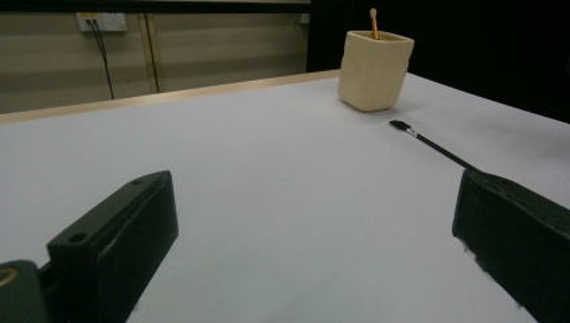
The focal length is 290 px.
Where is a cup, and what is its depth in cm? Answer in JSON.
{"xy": [374, 58], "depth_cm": 42.2}
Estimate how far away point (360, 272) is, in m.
0.21
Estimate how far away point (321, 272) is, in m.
0.21
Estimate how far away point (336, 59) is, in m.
1.33
